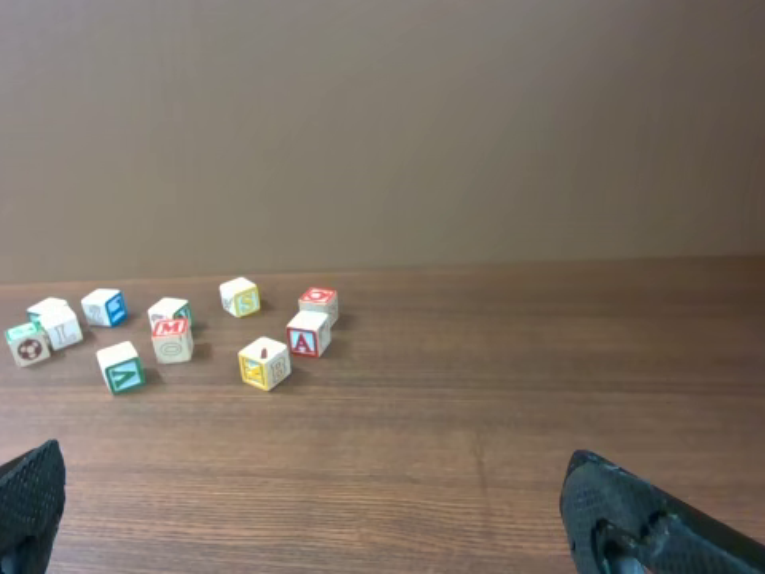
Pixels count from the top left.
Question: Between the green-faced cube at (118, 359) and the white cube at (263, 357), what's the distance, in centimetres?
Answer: 12.4 centimetres

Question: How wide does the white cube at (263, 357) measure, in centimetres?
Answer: 4.3 centimetres

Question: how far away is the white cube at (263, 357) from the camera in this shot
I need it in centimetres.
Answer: 41.9 centimetres

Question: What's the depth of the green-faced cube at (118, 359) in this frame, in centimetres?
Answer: 43.4 centimetres

